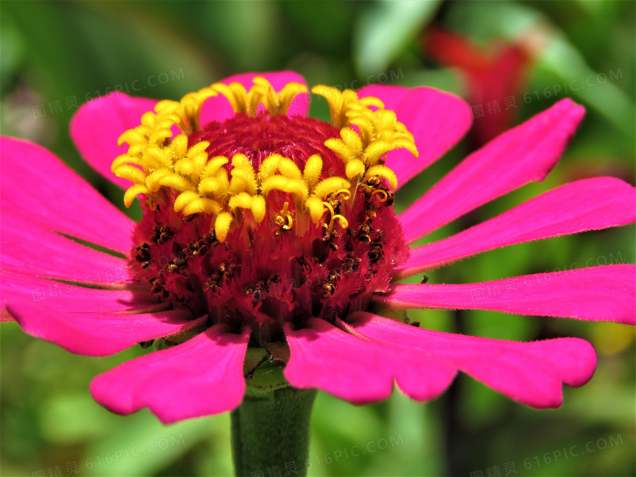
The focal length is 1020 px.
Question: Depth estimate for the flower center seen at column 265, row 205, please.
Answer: approximately 81 mm

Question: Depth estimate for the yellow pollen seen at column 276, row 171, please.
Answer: approximately 83 mm

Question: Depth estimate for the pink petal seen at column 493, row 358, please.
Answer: approximately 70 mm

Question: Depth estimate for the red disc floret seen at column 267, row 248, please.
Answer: approximately 81 mm

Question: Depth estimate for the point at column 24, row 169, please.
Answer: approximately 98 mm

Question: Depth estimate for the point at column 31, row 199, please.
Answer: approximately 97 mm

